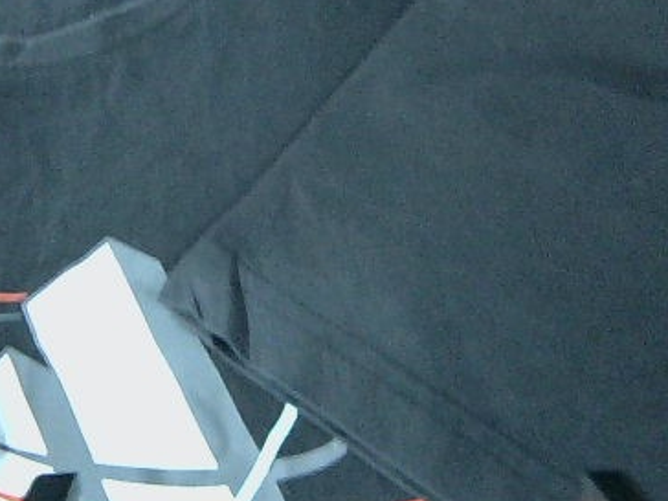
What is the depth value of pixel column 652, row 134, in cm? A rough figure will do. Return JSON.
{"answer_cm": 28}
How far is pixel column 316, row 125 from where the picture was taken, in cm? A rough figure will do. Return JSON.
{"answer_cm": 30}
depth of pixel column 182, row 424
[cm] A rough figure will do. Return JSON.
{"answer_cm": 26}
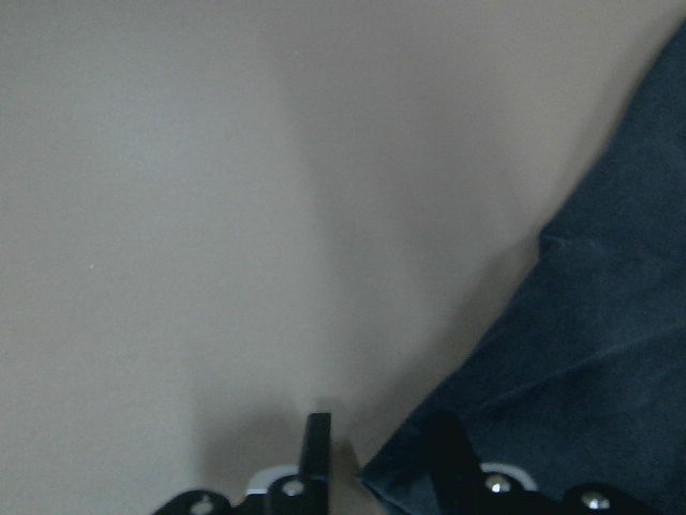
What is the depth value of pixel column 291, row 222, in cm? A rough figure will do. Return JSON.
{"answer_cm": 19}
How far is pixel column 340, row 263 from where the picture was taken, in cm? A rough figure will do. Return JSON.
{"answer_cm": 19}
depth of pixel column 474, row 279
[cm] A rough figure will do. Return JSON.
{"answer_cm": 19}
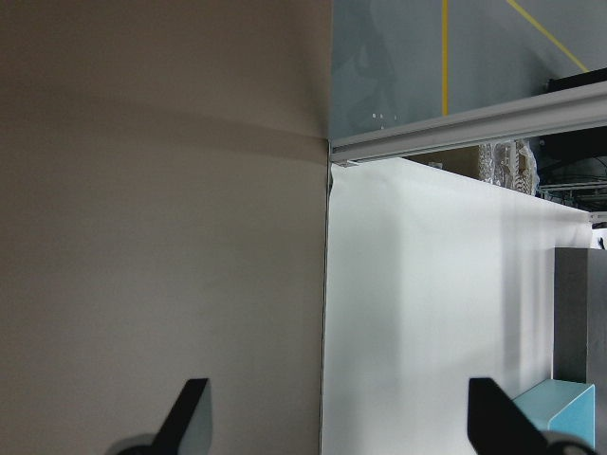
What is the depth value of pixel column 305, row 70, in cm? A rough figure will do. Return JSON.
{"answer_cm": 54}
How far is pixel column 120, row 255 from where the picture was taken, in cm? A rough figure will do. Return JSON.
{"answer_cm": 40}
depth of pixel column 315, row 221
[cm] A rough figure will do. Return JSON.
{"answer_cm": 56}
